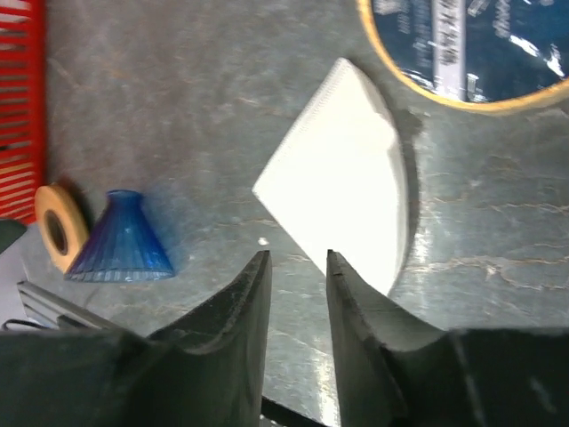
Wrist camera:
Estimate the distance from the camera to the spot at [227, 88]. 0.272 metres
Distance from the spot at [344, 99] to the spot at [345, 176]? 0.044 metres
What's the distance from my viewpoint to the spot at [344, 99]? 0.214 metres
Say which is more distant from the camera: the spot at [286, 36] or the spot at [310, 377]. the spot at [310, 377]
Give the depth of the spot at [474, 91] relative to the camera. 0.136 metres
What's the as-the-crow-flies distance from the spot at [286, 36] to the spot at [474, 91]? 0.130 metres
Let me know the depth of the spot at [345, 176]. 0.227 metres
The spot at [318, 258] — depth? 0.258 metres
